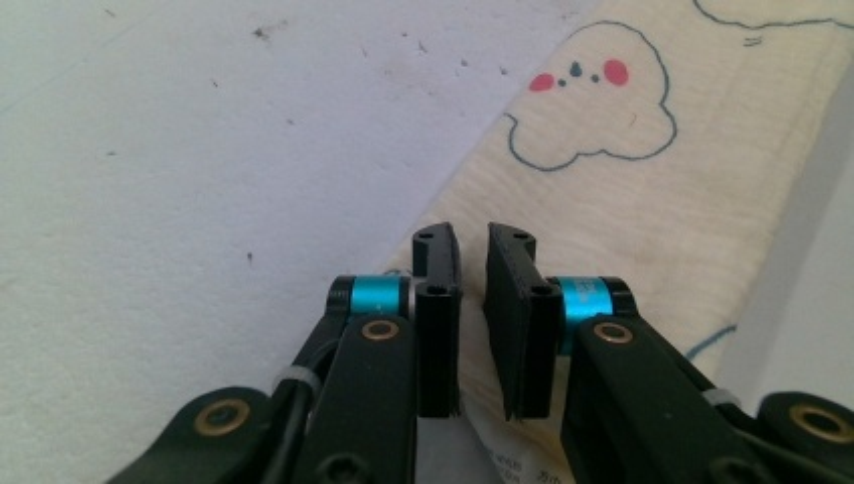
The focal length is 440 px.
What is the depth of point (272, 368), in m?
0.11
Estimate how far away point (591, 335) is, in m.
0.07
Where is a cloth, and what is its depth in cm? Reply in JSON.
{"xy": [639, 156], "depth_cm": 12.7}
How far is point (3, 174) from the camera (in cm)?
12.9
